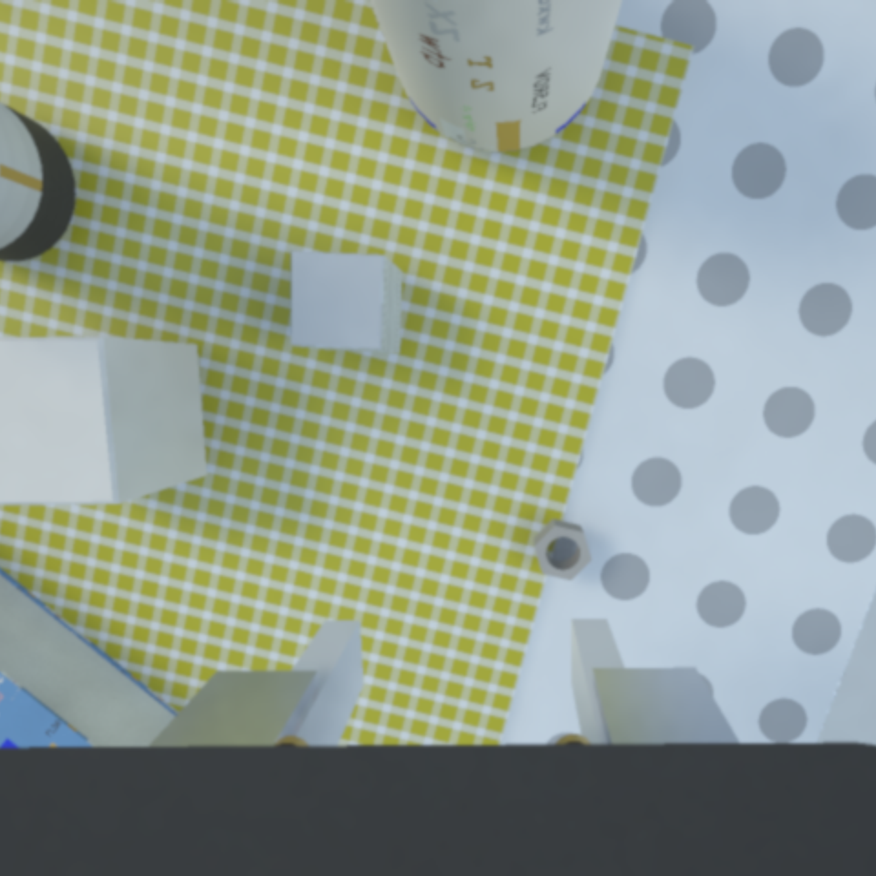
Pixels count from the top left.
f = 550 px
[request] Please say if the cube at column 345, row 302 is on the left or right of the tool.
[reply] Looks like left.
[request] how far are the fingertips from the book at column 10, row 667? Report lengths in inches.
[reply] Estimated at 7.4 inches.
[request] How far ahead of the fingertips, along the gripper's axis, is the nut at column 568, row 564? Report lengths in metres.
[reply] Roughly 0.091 metres.
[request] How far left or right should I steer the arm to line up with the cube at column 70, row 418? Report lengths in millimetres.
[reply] It comes to 121 millimetres to the left.
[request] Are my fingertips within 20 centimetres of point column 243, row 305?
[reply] Yes.
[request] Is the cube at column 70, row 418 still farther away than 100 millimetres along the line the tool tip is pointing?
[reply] No.
